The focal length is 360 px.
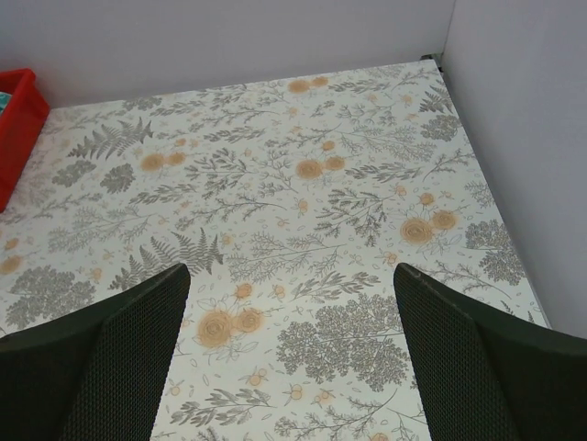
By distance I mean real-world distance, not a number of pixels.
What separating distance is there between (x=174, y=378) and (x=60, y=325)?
0.358m

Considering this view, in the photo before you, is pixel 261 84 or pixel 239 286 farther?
pixel 261 84

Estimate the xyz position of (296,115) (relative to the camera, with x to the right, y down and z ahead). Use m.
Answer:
(0.005, -0.185, 0.612)

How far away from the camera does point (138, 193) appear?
55.8 centimetres

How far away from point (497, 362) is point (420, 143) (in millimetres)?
518

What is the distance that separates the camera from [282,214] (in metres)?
0.504

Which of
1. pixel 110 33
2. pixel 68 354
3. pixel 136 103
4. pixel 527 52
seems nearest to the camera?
pixel 68 354

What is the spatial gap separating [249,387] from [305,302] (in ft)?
0.367

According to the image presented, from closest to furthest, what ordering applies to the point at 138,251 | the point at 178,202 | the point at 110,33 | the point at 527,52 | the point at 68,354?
the point at 68,354 → the point at 527,52 → the point at 138,251 → the point at 178,202 → the point at 110,33

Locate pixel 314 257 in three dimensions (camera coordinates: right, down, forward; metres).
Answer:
(0.026, 0.042, 0.461)

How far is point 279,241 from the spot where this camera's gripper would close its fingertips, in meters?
0.332

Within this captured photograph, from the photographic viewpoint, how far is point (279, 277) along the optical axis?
45.1cm

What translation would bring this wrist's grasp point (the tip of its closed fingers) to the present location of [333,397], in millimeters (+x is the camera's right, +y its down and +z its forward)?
(42, 159, 221)

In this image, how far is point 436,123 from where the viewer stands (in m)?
0.563

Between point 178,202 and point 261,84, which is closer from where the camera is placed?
point 178,202

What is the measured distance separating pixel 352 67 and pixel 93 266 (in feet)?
1.824

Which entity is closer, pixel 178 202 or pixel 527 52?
pixel 527 52

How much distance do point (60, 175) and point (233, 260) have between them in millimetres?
364

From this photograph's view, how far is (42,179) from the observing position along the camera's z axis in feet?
1.972

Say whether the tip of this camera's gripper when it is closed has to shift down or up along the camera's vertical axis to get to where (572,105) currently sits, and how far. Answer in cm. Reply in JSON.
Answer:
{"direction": "up", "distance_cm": 13.7}

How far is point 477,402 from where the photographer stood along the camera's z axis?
8.1 centimetres

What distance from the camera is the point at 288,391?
37.8cm

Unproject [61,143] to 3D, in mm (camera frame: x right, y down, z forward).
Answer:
(-421, -146, 647)

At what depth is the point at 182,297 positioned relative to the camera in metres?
0.139

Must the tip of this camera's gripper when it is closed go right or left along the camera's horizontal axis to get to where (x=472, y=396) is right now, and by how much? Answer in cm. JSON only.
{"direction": "right", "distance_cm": 4.3}

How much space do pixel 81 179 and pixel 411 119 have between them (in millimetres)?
547

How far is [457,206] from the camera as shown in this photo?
477mm
